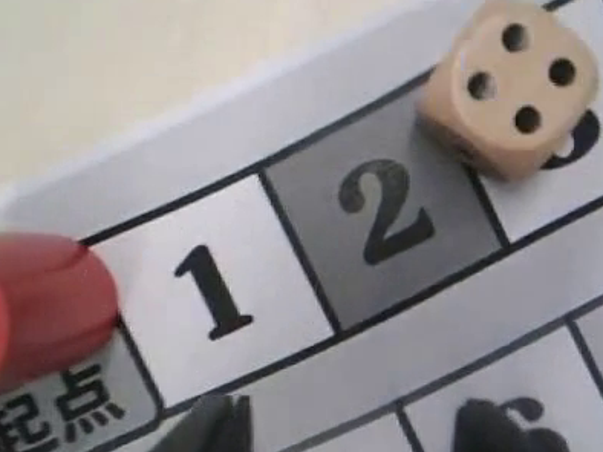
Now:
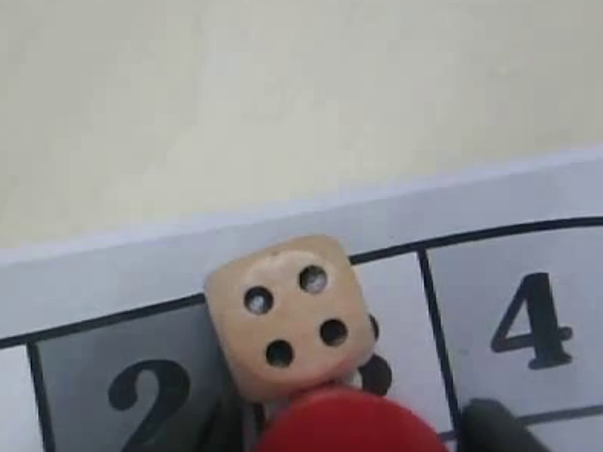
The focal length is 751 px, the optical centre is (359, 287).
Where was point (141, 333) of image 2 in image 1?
[353, 139]
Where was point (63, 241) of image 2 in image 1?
[262, 71]
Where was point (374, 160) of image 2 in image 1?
out of view
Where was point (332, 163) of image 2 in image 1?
out of view
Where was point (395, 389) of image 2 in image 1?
out of view
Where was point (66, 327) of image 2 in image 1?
[286, 149]
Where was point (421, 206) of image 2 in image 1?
out of view
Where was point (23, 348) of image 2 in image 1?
[255, 177]
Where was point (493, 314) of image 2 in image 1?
out of view
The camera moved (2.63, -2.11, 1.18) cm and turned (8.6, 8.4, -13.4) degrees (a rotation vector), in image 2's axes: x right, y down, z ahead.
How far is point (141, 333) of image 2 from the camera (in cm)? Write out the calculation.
In image 1: (353, 139)
Lens distortion: small
Corrected for the turn = (353, 139) rotated by (-8.6, -8.4, 13.4) degrees = (265, 242)
Shift in x = 265 − 141 = 124 px
Pixels from centre = 265 − 359 = -94 px
Depth = (focal length × move right − pixels from centre × move ahead) / shift = (751 × 2.63 − (-94) × 1.18) / 124 = (1975.13 − (-110.92)) / 124 = 2086.05 / 124 = 16.8 cm
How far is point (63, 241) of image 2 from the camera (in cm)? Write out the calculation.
In image 1: (262, 71)
Lens distortion: small
Corrected for the turn = (262, 71) rotated by (-8.6, -8.4, 13.4) degrees = (193, 155)
Shift in x = 193 − 63 = 130 px
Pixels from centre = 193 − 359 = -166 px
Depth = (focal length × move right − pixels from centre × move ahead) / shift = (751 × 2.63 − (-166) × 1.18) / 130 = (1975.13 − (-195.88)) / 130 = 2171.01 / 130 = 16.7 cm
